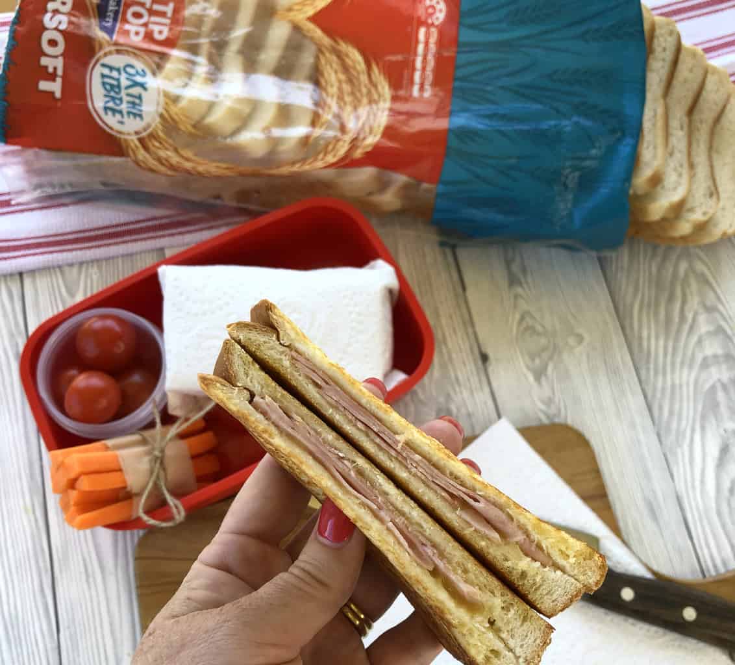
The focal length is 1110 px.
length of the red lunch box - 18.2 cm.
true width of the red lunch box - 10.6 cm.
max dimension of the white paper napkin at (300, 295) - 10.2 cm.
